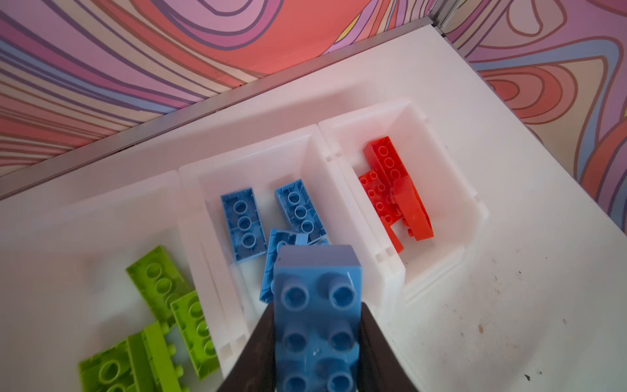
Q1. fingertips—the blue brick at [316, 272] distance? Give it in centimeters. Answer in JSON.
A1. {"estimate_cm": 3.5}

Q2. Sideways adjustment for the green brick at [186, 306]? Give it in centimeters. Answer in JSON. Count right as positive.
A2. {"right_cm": -10.8}

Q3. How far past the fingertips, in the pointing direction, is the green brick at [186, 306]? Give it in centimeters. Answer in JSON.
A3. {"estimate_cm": 6.5}

